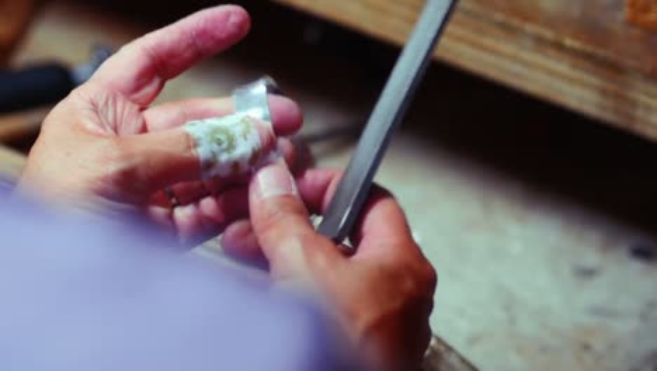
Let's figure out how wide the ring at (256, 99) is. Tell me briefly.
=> It's about 2.0 cm across.
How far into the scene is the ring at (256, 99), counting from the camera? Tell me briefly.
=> Maybe 59.9 cm.
